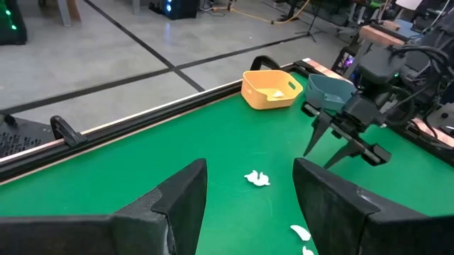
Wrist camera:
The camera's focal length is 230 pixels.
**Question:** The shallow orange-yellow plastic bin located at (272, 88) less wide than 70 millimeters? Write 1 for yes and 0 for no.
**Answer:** 0

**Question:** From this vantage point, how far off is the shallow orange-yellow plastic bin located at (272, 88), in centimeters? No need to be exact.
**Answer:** about 68 centimeters

